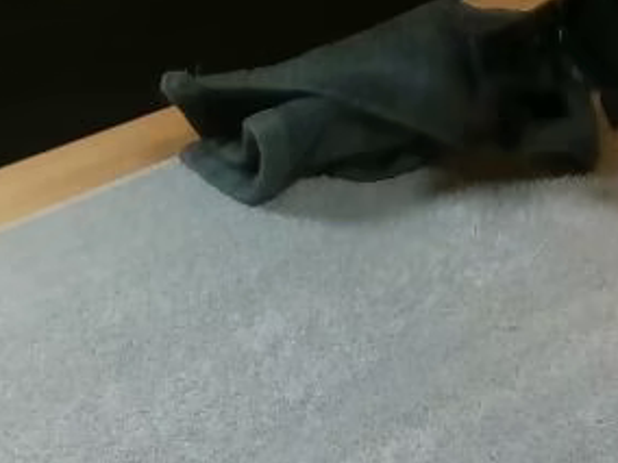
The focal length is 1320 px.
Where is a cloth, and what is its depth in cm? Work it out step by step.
Location: (386, 101)
Endpoints: (370, 30), (386, 177)
Size in pixels = √((386 - 370)² + (177 - 30)²) = 148 px
True size ≈ 7.8 cm
Depth = focal length × true size / size in pixels = 1320 × 7.8 / 148 = 69.6 cm
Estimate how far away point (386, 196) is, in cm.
71.4
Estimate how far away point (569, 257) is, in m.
0.68
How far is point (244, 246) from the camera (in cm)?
67.8
